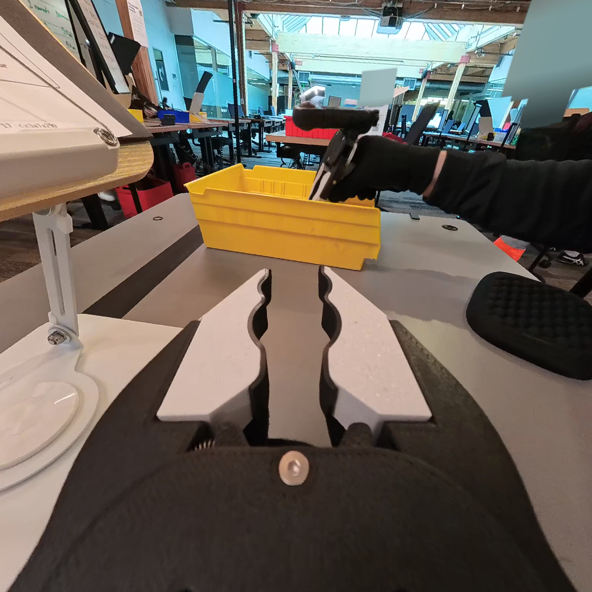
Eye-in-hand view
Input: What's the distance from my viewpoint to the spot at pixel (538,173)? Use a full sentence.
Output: From the lens, the spot at pixel (538,173) is about 33.4 cm away.
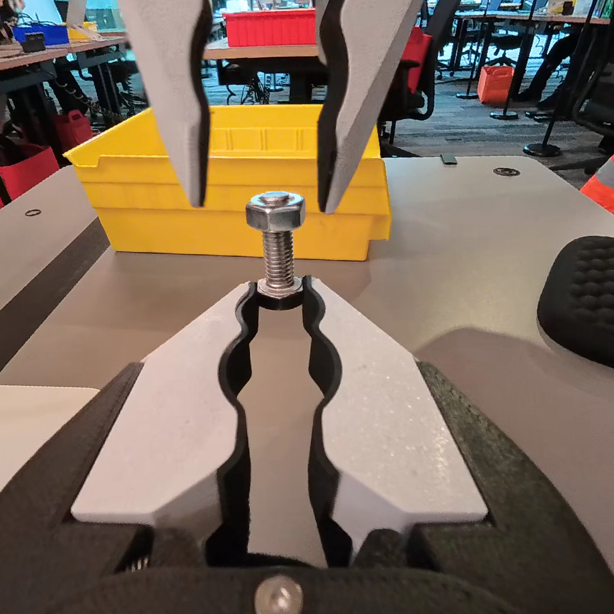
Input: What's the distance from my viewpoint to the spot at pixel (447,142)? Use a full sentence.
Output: From the lens, the spot at pixel (447,142) is about 335.2 cm away.
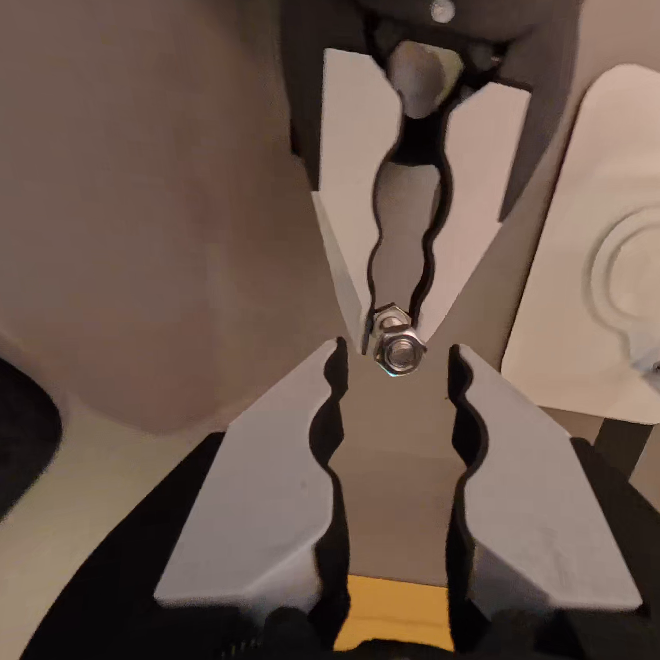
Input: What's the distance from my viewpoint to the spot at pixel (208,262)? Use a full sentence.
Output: From the lens, the spot at pixel (208,262) is about 30.2 cm away.
